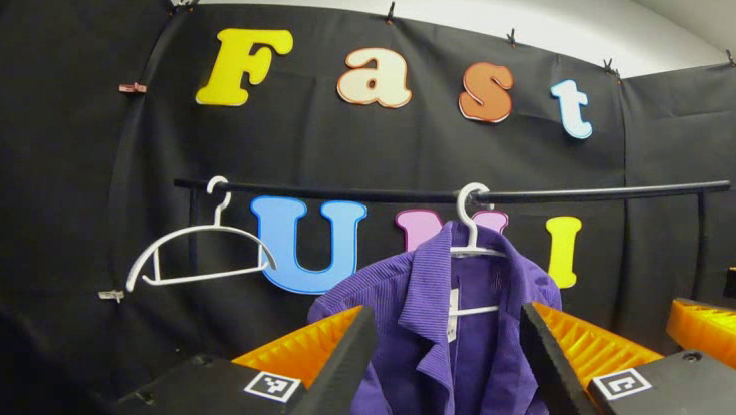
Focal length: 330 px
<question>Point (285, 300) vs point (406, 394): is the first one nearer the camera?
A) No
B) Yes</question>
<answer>A) No</answer>
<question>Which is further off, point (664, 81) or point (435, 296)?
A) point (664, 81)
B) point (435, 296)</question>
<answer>A) point (664, 81)</answer>
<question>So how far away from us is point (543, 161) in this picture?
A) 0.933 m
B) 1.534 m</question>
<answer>A) 0.933 m</answer>
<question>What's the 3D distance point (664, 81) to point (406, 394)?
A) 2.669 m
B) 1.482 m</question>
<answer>B) 1.482 m</answer>
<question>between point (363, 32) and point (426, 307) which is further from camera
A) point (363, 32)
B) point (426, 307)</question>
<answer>A) point (363, 32)</answer>
